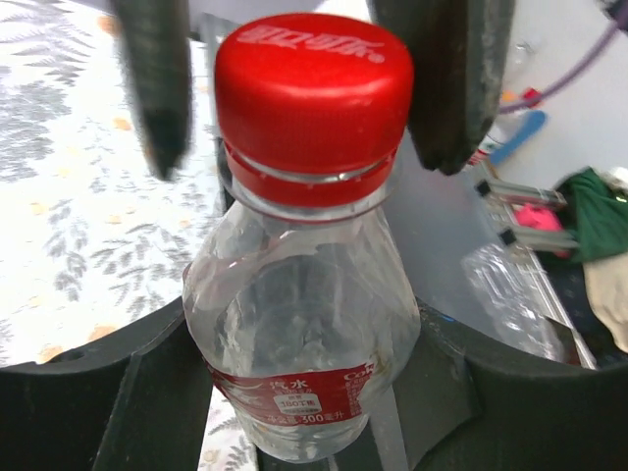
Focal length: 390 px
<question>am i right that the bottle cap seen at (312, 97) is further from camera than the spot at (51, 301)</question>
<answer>nope</answer>
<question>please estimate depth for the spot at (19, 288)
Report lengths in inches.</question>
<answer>12.0</answer>
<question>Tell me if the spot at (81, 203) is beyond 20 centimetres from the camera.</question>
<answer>yep</answer>
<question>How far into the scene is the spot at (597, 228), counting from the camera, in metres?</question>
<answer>0.776</answer>
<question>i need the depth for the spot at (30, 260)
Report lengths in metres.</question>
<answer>0.320</answer>
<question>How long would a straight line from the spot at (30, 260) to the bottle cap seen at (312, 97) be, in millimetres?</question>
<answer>361</answer>
